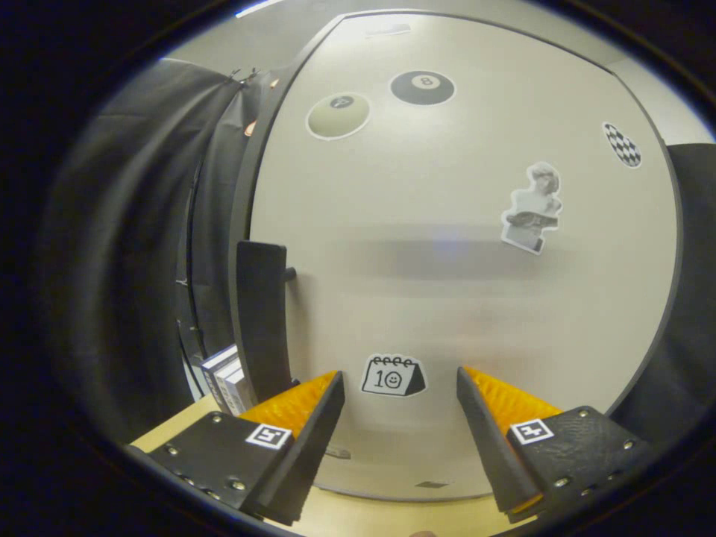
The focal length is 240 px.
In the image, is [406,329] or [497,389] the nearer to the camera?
[497,389]

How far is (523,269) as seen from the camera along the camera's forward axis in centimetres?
11.0

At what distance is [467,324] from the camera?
0.395 ft

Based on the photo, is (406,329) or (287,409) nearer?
(287,409)

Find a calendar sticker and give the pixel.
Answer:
[393,375]

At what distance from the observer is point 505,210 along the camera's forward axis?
4.35 inches

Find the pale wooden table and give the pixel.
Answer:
(397, 519)

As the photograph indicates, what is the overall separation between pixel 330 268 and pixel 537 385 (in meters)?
0.157

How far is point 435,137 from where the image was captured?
4.59 inches

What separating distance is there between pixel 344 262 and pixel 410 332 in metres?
0.058

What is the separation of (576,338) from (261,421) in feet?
0.598

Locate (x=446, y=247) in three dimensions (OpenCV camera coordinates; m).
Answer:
(0.045, -0.013, 0.121)

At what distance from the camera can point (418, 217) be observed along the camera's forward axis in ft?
0.405

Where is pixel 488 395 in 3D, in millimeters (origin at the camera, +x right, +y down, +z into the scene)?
(61, 72, 91)

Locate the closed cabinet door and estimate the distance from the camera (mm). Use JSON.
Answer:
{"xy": [456, 283], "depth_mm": 121}

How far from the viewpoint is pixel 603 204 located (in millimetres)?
90

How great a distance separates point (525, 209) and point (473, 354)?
0.327ft

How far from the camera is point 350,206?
132mm

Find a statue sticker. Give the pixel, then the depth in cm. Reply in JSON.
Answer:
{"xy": [532, 209], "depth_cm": 10.6}

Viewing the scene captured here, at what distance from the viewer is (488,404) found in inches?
3.29

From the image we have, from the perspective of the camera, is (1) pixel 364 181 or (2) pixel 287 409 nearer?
(2) pixel 287 409
